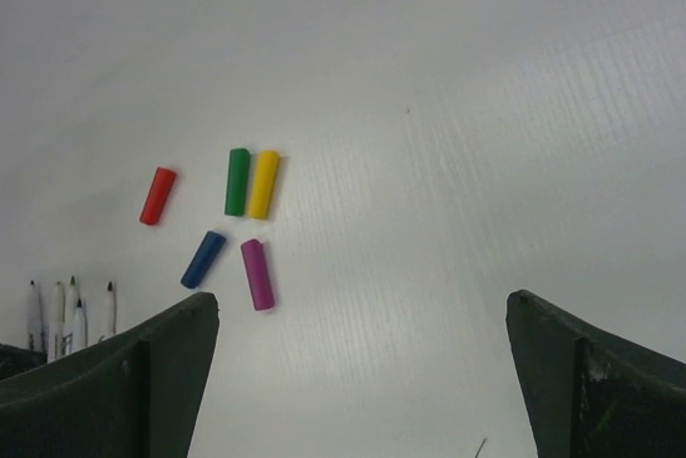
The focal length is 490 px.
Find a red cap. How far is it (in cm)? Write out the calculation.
Position in the image: (164, 177)
Opposite edges: (146, 224), (168, 169)
Span in pixels = sqrt((168 - 146)^2 + (224 - 169)^2) = 59 px
True span ≈ 4.1 cm
Distance from the camera = focal length * true span / span in pixels = 490 * 4.1 / 59 = 34.1 cm
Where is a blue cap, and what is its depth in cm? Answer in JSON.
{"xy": [212, 244], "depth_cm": 30.8}
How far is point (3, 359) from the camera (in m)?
0.35
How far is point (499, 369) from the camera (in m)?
0.23
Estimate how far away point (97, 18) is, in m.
0.39
